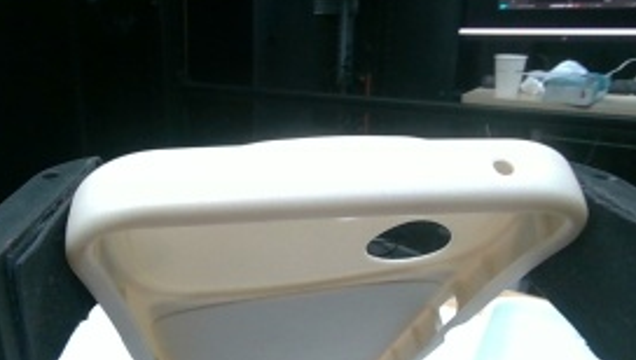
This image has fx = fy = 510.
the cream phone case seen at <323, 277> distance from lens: 10 centimetres.
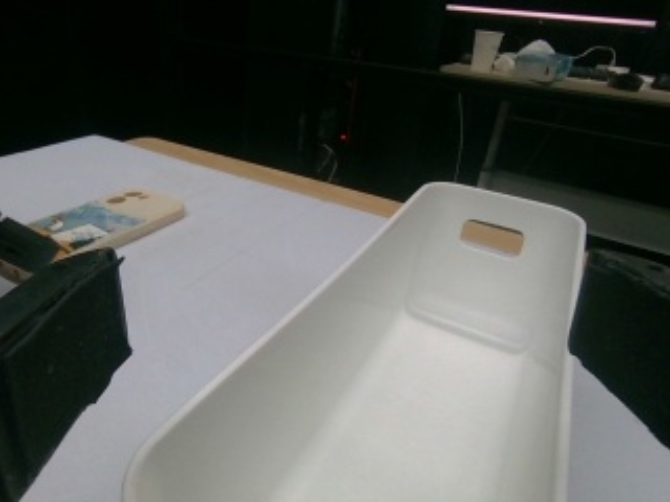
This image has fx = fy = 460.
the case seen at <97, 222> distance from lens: 40 centimetres.
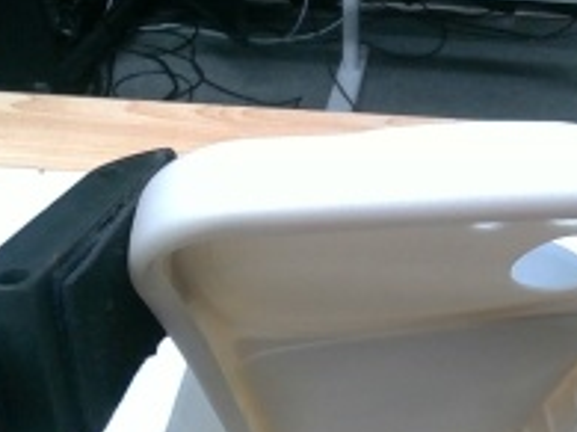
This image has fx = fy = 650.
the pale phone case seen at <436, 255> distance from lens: 8 centimetres.
